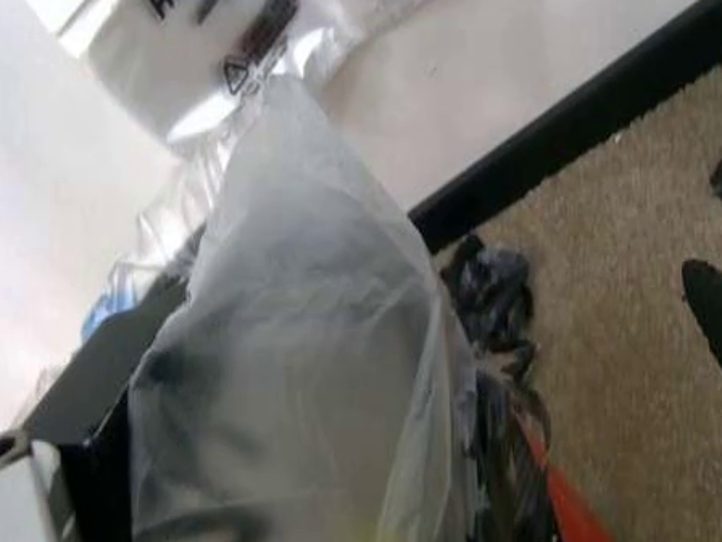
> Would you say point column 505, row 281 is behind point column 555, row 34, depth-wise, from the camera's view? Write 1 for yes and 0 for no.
1
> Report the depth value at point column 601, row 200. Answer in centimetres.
Roughly 42.8 cm.
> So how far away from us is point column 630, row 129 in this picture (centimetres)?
Roughly 43.0 cm.
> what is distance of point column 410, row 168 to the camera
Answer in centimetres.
Roughly 48.1 cm.
